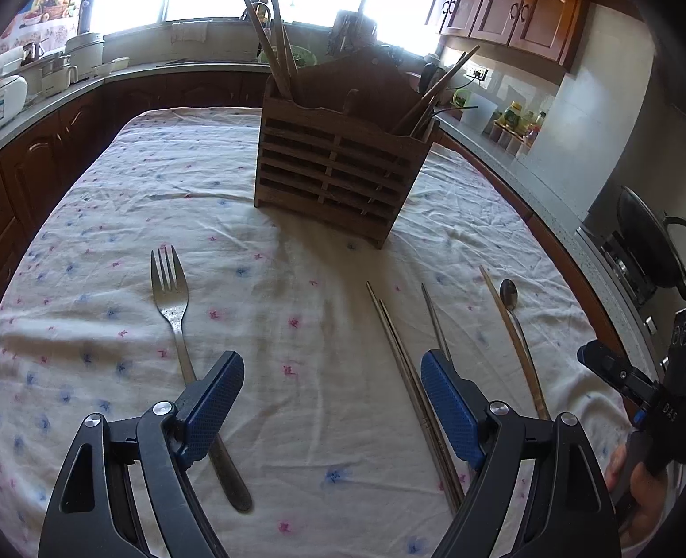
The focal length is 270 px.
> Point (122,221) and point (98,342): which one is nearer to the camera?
point (98,342)
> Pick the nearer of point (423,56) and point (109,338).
point (109,338)
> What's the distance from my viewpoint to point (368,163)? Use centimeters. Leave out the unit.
21.9
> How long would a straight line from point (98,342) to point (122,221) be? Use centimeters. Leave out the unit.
13.5
